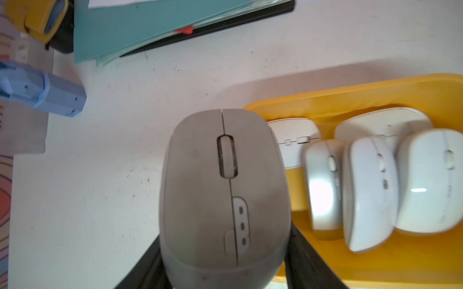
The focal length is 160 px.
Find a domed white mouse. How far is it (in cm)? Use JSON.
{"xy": [370, 182], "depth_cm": 15.0}
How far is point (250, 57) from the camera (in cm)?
24.5
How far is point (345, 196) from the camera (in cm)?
16.2
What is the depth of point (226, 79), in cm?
24.9
